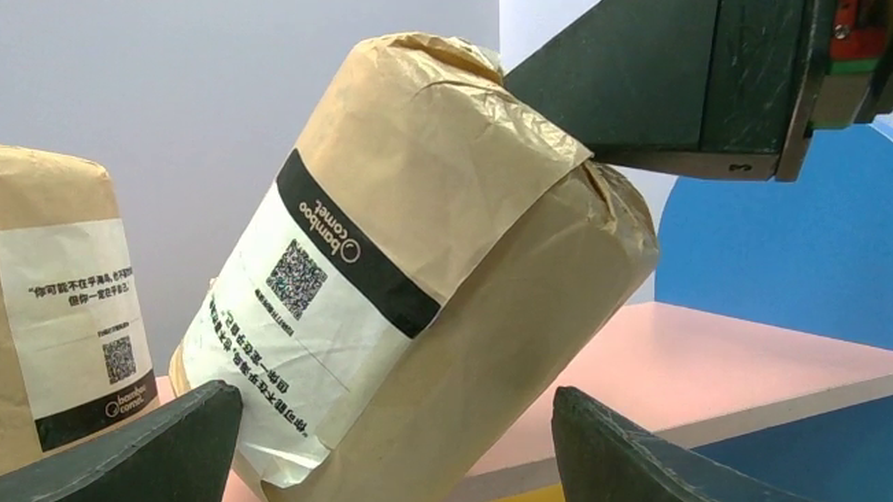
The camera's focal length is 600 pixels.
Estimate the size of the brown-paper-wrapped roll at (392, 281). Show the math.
Physical size ≈ 10.5 cm
Edge pixels: (239, 451), (541, 118)
Size in pixels = √((541 - 239)² + (451 - 118)²) = 450 px
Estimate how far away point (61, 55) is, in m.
0.484
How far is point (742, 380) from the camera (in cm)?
28.7
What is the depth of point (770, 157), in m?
0.139
